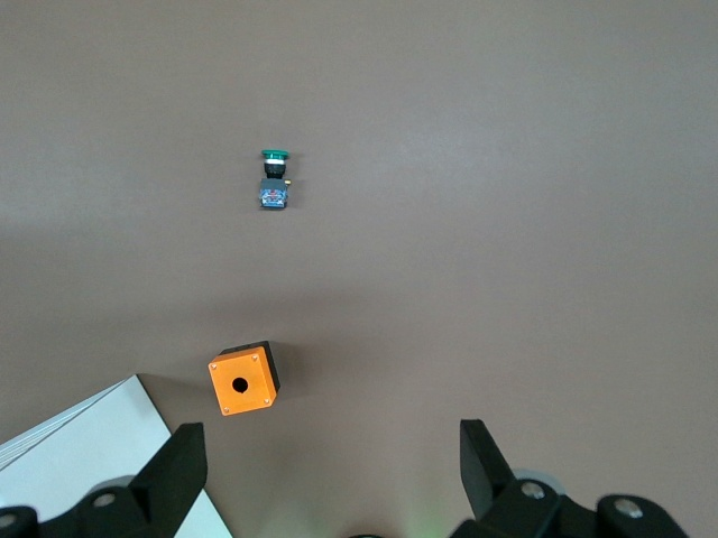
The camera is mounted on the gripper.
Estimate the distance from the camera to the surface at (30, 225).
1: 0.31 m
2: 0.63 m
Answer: 2
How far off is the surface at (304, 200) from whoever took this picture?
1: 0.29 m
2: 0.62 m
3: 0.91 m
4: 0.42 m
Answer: 2
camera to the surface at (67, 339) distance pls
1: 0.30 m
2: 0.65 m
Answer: 2
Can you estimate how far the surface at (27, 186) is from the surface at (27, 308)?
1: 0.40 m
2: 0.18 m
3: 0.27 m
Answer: 2
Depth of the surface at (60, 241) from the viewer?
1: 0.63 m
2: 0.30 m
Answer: 1
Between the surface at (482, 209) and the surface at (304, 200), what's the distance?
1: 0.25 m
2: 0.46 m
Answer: 1
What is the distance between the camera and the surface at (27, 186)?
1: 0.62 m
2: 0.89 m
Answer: 1
